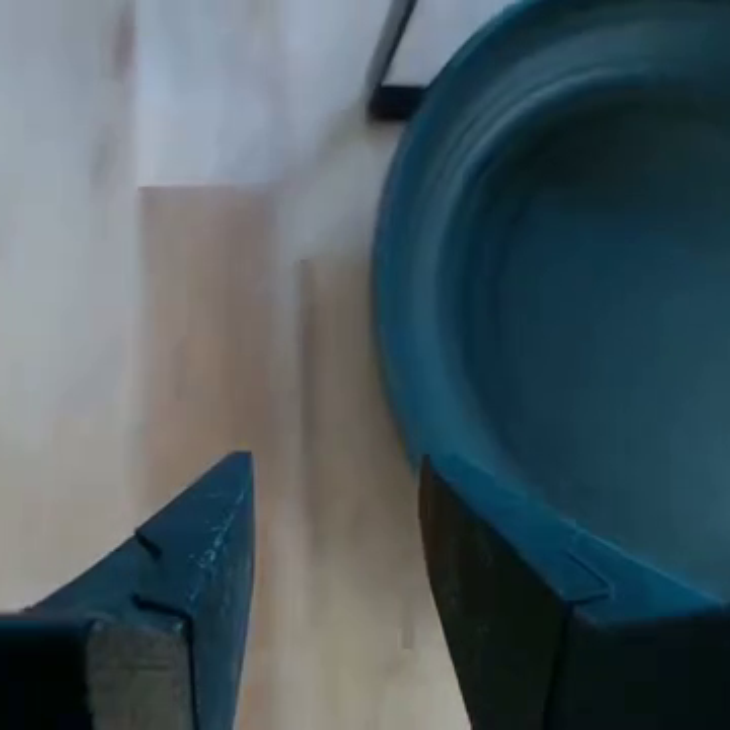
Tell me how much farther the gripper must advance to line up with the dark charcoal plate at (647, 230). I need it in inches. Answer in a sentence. The forward offset of the dark charcoal plate at (647, 230) from the gripper's fingertips along the gripper's pointing direction is 4.0 in.
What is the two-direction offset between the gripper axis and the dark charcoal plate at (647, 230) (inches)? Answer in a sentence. Aligning the claw with the dark charcoal plate at (647, 230) in the end effector's frame takes 3.9 in right and 1.0 in up.
